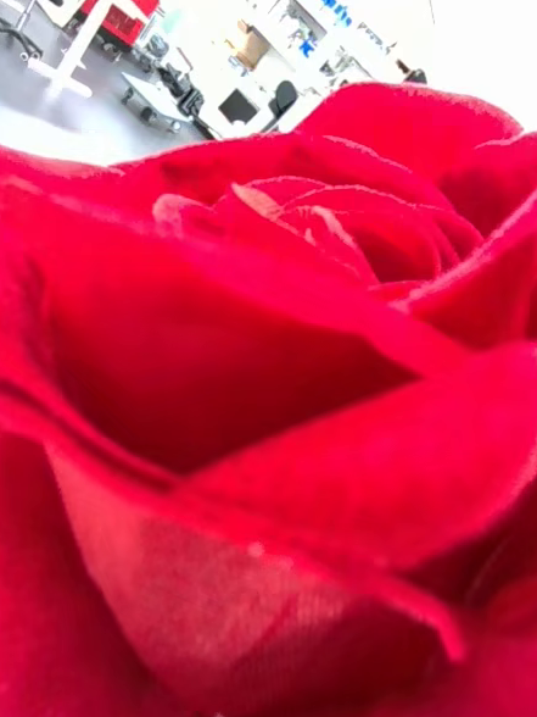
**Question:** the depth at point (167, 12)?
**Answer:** Point (167, 12) lies at roughly 4802 mm from the camera.

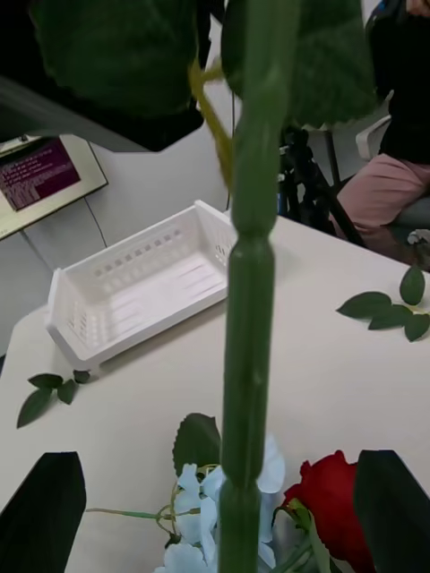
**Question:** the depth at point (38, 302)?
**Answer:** Point (38, 302) lies at roughly 2286 mm from the camera.

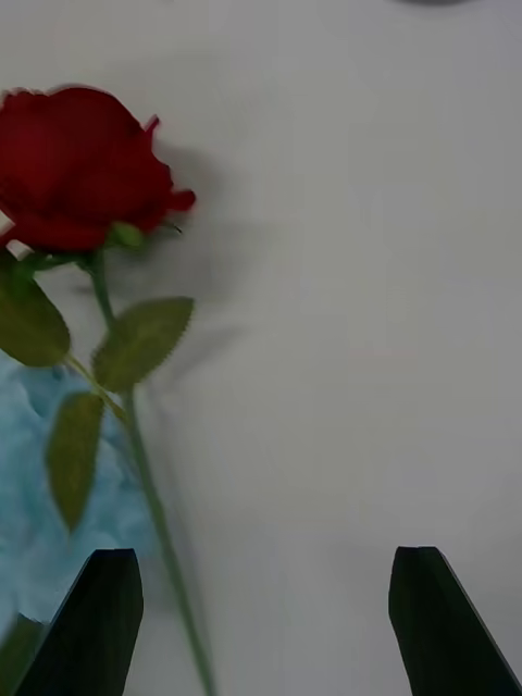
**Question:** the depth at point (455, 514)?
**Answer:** Point (455, 514) lies at roughly 195 mm from the camera.

